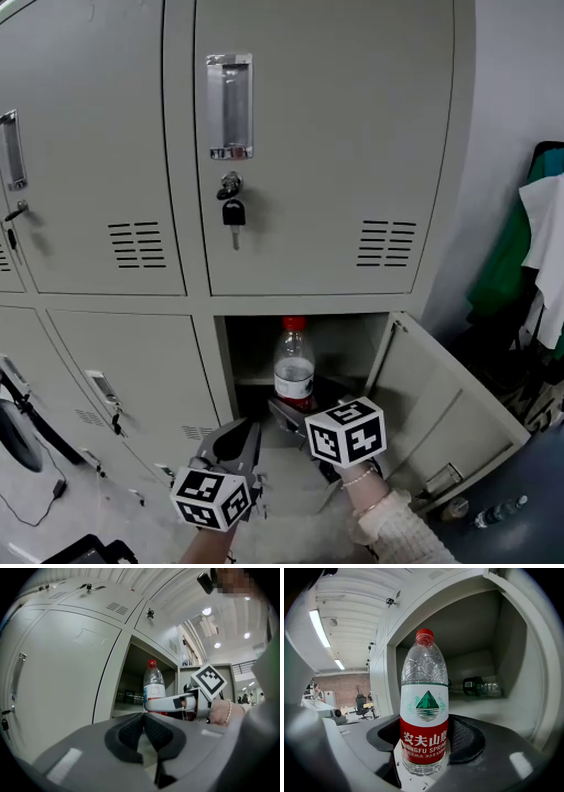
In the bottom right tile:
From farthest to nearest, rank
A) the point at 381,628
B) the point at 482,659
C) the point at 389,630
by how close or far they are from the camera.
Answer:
the point at 482,659 > the point at 381,628 > the point at 389,630

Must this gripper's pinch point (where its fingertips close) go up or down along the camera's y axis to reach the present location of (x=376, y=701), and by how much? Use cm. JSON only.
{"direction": "down", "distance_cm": 7.3}

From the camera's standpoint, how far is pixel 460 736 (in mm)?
51

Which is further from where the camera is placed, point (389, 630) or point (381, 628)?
point (381, 628)

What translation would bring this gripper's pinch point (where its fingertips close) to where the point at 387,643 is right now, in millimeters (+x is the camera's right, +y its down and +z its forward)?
(-93, -155, 49)

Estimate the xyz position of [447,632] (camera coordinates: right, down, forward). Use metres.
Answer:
(0.068, -0.144, 0.167)

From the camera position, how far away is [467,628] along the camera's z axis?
0.140 metres

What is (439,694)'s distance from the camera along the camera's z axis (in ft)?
0.216

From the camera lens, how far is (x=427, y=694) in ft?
0.202

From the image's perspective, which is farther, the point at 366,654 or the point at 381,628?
the point at 366,654

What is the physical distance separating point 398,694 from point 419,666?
125 millimetres

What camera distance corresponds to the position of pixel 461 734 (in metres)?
0.049

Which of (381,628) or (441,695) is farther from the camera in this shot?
(381,628)

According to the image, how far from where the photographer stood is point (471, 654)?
324 millimetres

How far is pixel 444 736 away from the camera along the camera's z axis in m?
0.061

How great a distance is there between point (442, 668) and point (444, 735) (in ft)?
0.257

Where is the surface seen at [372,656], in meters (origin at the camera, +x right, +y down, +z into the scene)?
(-0.344, -0.160, 0.365)

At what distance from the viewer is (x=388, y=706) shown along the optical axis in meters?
0.175

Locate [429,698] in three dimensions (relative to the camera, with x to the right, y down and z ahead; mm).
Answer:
(5, 16, 61)

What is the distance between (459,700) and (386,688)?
374 mm

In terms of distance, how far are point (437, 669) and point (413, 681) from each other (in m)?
0.028

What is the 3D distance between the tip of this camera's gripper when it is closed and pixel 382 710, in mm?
257

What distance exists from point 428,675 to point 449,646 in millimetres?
255

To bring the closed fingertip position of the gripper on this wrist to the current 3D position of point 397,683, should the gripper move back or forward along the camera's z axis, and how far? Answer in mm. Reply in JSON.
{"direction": "forward", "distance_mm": 60}

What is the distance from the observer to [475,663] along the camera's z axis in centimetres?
31.8

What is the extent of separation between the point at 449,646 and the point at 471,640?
3.63 inches

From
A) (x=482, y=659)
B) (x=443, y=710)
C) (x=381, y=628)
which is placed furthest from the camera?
(x=482, y=659)
